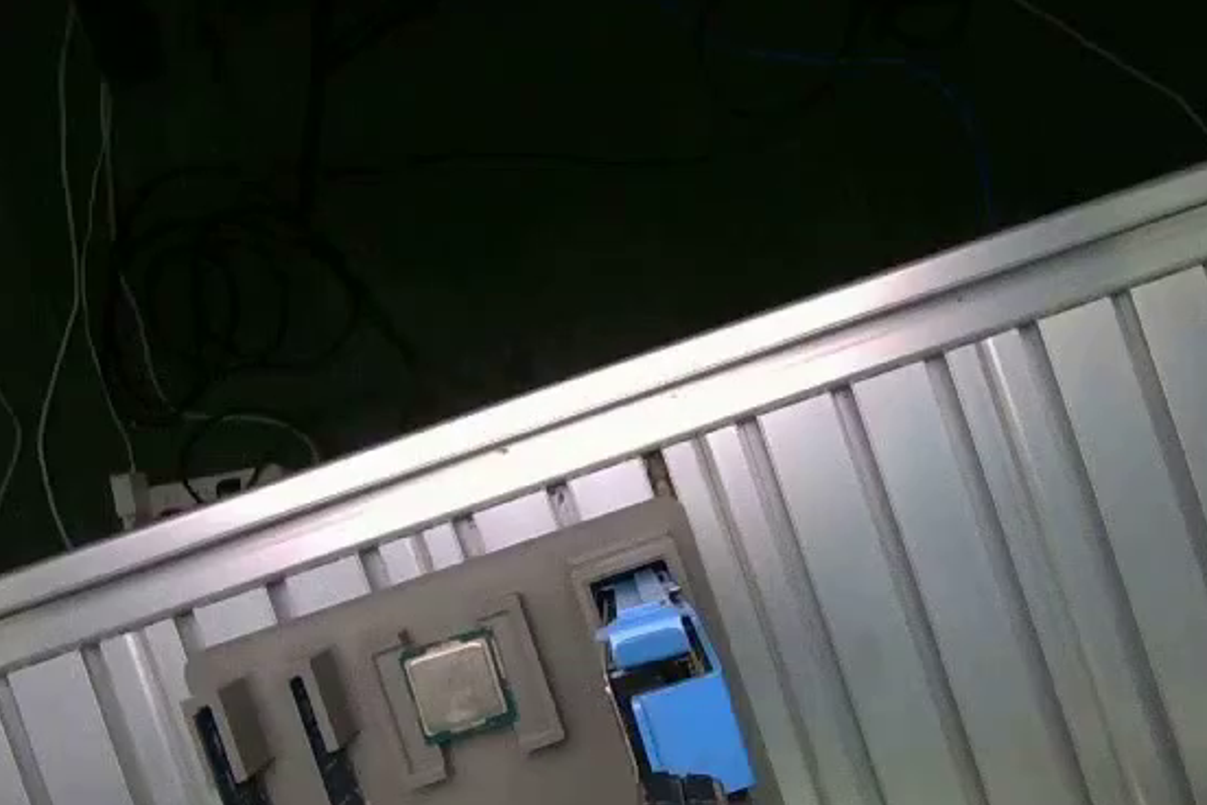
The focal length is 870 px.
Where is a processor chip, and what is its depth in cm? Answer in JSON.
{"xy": [453, 677], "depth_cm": 32.9}
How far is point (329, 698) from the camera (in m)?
0.324
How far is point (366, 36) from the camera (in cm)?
117.7
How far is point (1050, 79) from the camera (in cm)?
119.0
